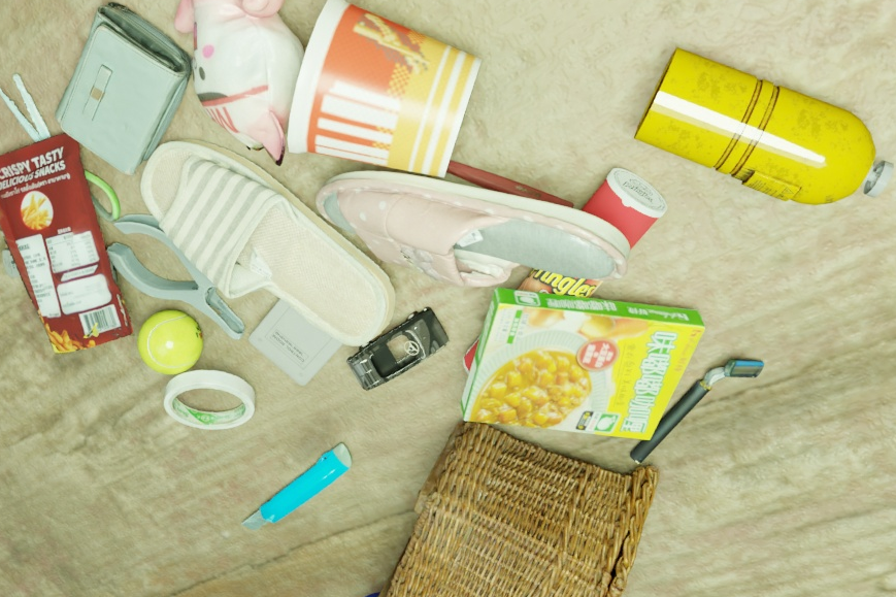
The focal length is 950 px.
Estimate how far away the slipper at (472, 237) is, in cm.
74.9
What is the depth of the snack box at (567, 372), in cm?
78.6
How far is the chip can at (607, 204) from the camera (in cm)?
78.4
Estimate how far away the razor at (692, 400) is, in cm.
80.9
